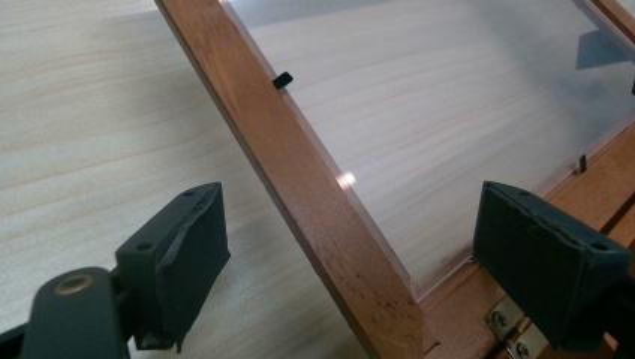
Input: Looking at this photo, is point column 45, row 198 or point column 499, row 126 farther from where the picture was taken?
Output: point column 499, row 126
Input: Please compute the straight-line distance between point column 496, row 136 and point column 315, row 66.
Output: roughly 119 mm
Input: How far away does point column 315, row 66 sit from the point where this was shot?
Output: roughly 177 mm
Input: Not the pixel distance, the real one: how far is point column 45, row 198 from point column 310, row 115?
Output: roughly 112 mm
Input: Quick one: depth of point column 298, row 295?
Output: roughly 125 mm
Input: Could you estimate how far point column 496, row 136 is from the camera?
Output: roughly 198 mm
Input: What's the range from the camera to point column 310, row 115?
Output: roughly 162 mm
